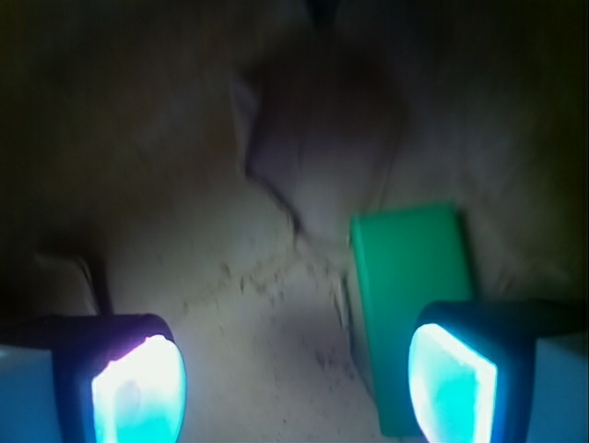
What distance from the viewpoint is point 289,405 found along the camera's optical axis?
4.49 inches

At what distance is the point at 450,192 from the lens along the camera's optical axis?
102 mm

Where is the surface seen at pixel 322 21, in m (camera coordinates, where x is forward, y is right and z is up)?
(0.111, 0.016, 0.077)

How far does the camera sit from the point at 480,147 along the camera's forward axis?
0.324 feet

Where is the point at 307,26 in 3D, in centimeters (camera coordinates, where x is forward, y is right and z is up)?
(11.2, 1.0, 7.6)

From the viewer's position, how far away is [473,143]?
3.92 inches

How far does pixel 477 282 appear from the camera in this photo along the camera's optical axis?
0.096 metres

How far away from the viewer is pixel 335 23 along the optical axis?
4.30 inches

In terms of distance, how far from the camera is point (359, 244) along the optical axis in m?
0.099

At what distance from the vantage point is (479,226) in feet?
0.321

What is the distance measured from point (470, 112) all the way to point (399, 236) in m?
0.050

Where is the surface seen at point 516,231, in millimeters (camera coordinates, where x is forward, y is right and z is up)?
(93, 76, -2)

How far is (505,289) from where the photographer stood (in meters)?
0.093
